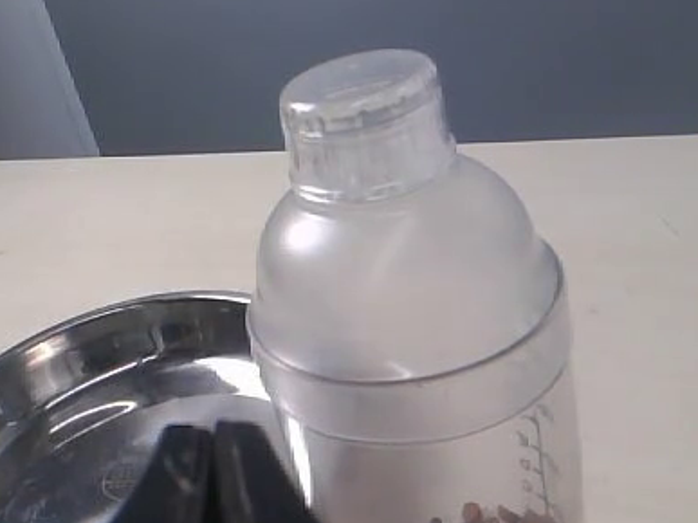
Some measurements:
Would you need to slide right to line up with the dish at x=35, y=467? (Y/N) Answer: N
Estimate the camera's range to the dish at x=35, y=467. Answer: 36.7 cm
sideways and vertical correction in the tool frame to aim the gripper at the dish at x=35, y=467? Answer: left by 7.3 cm and down by 14.0 cm
